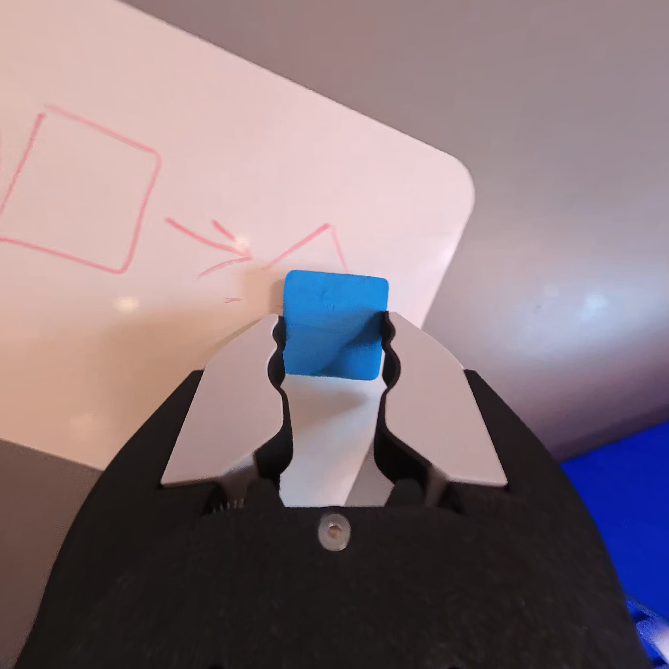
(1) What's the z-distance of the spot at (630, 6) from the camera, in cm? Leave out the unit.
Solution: 14.0
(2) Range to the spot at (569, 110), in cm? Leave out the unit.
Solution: 14.6
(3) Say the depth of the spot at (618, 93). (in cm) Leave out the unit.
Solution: 14.6
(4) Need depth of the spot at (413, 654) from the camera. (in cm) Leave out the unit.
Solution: 3.7
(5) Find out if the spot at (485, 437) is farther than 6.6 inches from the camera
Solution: no
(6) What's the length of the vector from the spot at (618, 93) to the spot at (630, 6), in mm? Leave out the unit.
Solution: 39
